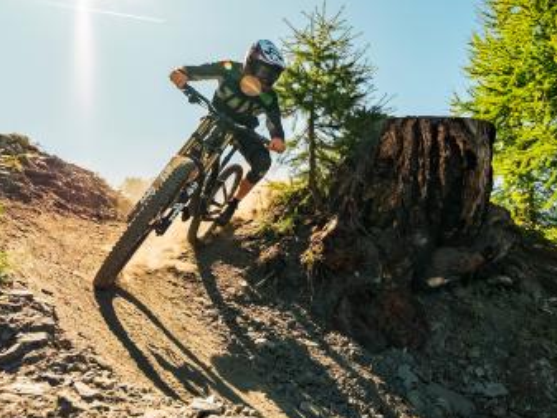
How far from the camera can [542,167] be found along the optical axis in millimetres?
8830

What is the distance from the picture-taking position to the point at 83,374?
10.8 feet

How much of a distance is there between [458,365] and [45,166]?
9512 millimetres

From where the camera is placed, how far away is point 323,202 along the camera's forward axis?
8.61m

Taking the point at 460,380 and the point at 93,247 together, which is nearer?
the point at 460,380

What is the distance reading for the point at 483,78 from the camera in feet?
33.5

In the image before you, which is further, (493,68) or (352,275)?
(493,68)

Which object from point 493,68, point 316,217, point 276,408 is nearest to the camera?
point 276,408

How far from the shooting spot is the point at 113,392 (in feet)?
10.4

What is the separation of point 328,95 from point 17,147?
22.9ft

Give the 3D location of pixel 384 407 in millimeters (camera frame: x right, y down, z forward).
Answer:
(1313, 2343, 5173)

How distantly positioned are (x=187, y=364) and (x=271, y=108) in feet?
13.9

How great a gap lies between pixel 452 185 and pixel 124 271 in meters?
5.68

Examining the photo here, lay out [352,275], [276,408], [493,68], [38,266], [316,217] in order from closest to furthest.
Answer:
[276,408] → [38,266] → [352,275] → [316,217] → [493,68]

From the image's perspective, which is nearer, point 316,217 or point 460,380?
point 460,380

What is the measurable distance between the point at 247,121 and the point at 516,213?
285 inches

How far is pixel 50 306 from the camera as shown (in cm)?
406

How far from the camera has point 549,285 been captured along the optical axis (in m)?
7.39

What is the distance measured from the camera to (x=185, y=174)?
6018mm

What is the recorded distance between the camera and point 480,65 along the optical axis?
1007 cm

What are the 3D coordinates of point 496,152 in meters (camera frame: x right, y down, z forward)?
(5.37, -1.38, 9.64)

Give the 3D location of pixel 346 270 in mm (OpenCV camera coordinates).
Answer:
(1152, 959, 6880)

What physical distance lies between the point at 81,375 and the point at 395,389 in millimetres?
3792
